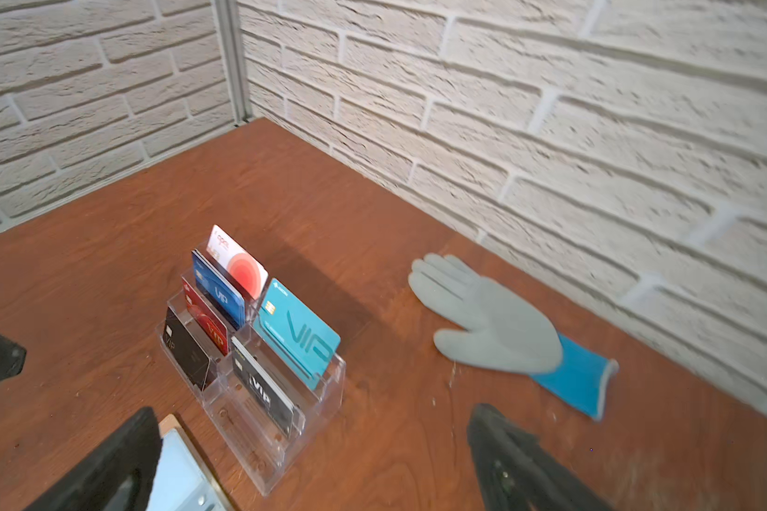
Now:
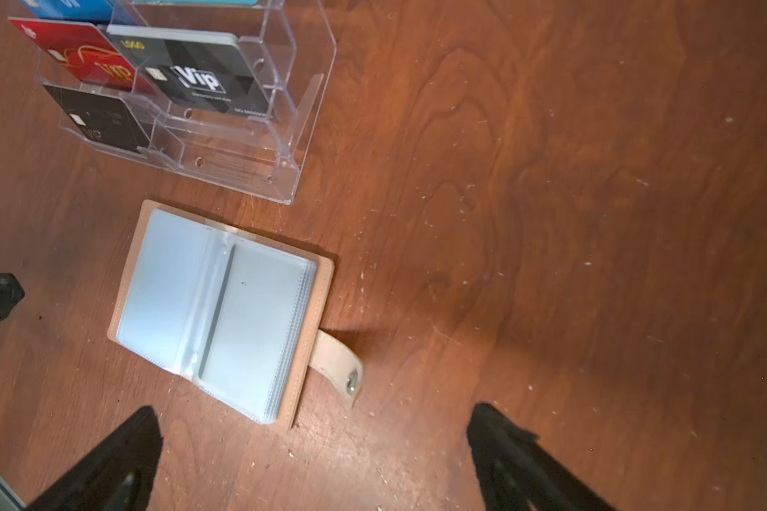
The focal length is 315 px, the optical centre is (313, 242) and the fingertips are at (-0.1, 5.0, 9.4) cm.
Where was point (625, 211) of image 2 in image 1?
out of view
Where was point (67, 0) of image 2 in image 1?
[219, 296]
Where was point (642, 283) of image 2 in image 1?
out of view
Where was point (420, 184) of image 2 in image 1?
out of view
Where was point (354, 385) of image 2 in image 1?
out of view
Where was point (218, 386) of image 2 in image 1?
out of view
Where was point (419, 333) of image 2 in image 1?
out of view
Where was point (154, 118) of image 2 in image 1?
[218, 375]
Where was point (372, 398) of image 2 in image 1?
out of view
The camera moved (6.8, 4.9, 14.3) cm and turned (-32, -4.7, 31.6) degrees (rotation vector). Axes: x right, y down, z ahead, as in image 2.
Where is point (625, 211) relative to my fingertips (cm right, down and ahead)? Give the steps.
In image 1: out of view, so can't triangulate
Depth ≈ 15.2 cm
Right of the camera ≈ 15.2 cm
Down from the camera ≈ -1.4 cm
Offset = (right, down, depth) - fingertips = (15.2, -1.4, 15.2) - (-0.1, 5.0, 9.4) = (15.3, -6.4, 5.8) cm
If I closed now, would that point be between the fingertips? no
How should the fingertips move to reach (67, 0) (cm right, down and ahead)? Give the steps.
In image 1: (219, 296)
Lens distortion: small
Without the rotation = (219, 296) rotated by (32, 4.7, -31.6) degrees = (238, 160)
Parallax in x = 238 - 67 = 171 px
Pixels from centre = 238 - 313 = -75 px
Depth = (focal length * move right - pixels from centre * move ahead) / parallax = (315 * 6.8 - (-75) * 14.3) / 171 = (2142 - (-1072.5)) / 171 = 3214.5 / 171 = 18.8 cm
Right of the camera ≈ -14.7 cm
Down from the camera ≈ -13.7 cm
Offset = (right, down, depth) - fingertips = (-14.7, -13.7, 18.8) - (-0.1, 5.0, 9.4) = (-14.6, -18.7, 9.4) cm
If I closed now, would that point be between the fingertips? no
